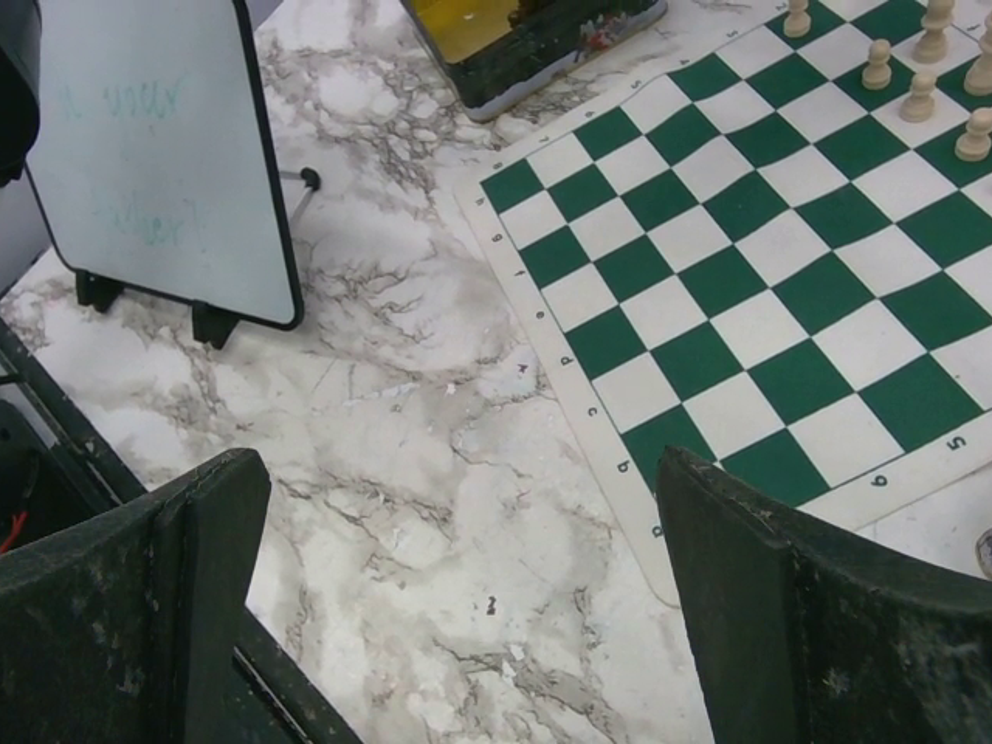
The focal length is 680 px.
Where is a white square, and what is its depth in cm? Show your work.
Pixel: (868, 344)
Opposite edges: (835, 365), (901, 325)
Span in pixels = √((901 − 835)² + (365 − 325)²) = 77 px
True span ≈ 3.8 cm
Depth = focal length × true span / span in pixels = 680 × 3.8 / 77 = 33.6 cm
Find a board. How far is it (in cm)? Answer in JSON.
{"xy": [800, 310], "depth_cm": 35.7}
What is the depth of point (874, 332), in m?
0.337
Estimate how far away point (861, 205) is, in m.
0.372
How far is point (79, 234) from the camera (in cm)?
54.8
